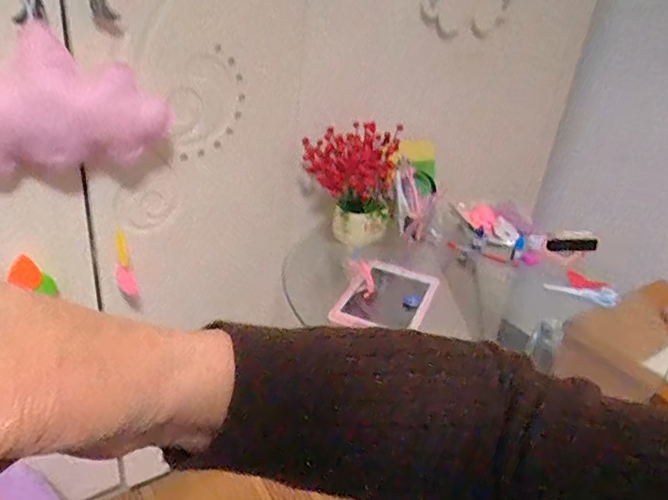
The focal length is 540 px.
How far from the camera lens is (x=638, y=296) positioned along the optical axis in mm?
1180

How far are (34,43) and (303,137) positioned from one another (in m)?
0.532

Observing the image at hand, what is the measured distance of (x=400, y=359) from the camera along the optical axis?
30.3 centimetres

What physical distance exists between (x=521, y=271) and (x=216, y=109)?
69.5cm

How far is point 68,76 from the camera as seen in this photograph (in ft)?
2.452

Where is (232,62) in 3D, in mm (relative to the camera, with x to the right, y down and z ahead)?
(-179, -332, 961)

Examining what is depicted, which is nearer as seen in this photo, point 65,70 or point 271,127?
point 65,70

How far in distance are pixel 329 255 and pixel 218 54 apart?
43.8 centimetres

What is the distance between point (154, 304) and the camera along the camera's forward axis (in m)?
1.025

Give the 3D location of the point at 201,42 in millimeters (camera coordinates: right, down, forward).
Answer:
(-217, -341, 894)

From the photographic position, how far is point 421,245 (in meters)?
1.141

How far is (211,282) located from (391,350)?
0.814 meters

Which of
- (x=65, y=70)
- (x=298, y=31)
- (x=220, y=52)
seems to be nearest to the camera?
(x=65, y=70)

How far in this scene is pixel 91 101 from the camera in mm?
764

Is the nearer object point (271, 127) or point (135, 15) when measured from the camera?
point (135, 15)

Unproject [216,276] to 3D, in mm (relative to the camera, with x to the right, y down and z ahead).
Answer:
(-232, 53, 1079)

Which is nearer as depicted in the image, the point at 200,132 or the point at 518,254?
the point at 200,132

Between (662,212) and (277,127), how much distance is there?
75.4 centimetres

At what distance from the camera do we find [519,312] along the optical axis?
129.7 cm

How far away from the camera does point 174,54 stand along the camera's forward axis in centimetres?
87.0

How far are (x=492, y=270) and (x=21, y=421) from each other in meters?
1.103

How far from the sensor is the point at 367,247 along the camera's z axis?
1.120m

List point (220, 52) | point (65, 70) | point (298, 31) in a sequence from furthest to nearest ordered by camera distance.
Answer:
point (298, 31), point (220, 52), point (65, 70)
